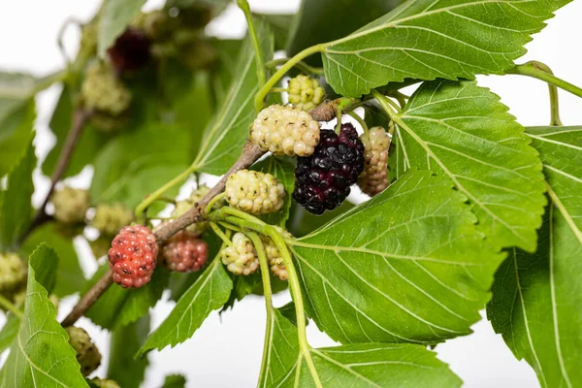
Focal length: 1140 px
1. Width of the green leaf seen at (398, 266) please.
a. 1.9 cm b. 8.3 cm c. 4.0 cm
c.
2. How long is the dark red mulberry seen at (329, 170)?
2.2 cm
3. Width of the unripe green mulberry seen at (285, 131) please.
1.1 cm
